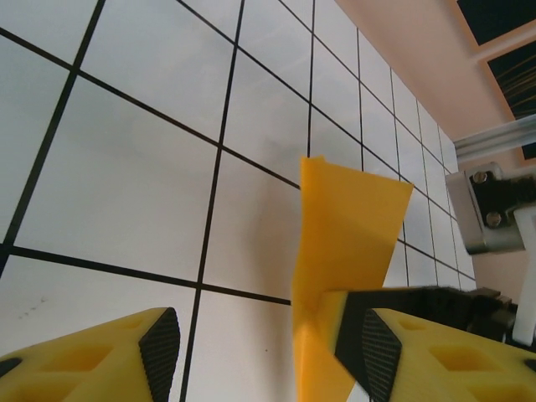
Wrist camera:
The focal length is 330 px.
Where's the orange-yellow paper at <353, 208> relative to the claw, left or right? Right.
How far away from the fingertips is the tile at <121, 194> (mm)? 127 millimetres.
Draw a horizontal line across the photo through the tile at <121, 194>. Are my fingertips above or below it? Below.
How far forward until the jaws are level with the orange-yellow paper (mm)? 108 millimetres.
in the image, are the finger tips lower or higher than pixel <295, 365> Higher.
